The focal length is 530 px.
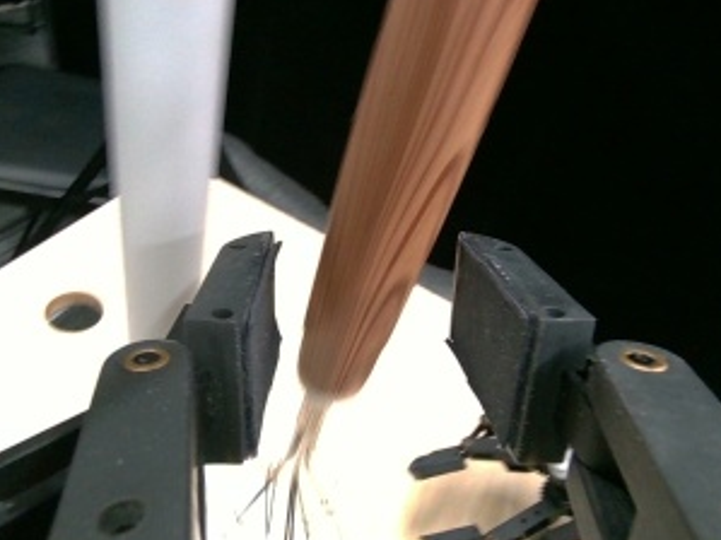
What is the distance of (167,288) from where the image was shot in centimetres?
11.0

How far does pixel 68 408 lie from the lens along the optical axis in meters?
0.389

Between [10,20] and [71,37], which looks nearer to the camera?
[71,37]

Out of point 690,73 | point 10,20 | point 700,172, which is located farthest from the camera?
point 10,20

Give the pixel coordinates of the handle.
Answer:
(413, 194)

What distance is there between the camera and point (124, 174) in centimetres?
9.8

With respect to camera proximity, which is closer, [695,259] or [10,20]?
[695,259]

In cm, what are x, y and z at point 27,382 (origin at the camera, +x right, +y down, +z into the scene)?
(-26.1, 8.8, 39.3)

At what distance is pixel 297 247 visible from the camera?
591 mm

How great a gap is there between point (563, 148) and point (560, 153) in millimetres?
10

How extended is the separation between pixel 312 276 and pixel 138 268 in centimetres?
45.2

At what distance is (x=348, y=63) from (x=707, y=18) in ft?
2.284

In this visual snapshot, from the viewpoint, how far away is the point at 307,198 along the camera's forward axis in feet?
4.915

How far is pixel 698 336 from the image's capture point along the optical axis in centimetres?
114.7

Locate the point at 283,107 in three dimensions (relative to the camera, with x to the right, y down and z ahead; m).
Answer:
(-0.207, -0.432, 1.388)

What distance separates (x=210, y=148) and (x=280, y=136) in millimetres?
1403

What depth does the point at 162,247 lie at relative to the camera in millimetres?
109

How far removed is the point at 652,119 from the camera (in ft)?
3.085
